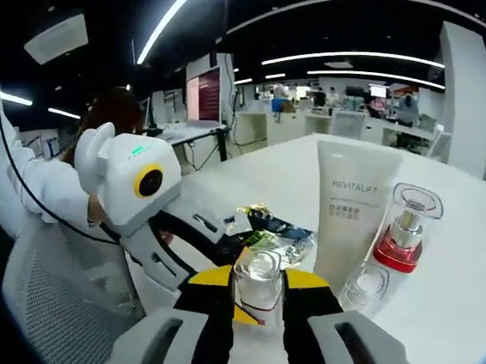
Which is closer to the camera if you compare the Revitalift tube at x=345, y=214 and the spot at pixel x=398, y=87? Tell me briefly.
The Revitalift tube at x=345, y=214 sits closer.

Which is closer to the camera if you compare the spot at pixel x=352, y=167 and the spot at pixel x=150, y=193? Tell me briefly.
The spot at pixel x=352, y=167 sits closer.

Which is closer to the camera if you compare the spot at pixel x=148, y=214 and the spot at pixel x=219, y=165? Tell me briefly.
The spot at pixel x=148, y=214 sits closer.

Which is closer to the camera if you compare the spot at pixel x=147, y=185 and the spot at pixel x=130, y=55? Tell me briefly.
The spot at pixel x=147, y=185 sits closer.

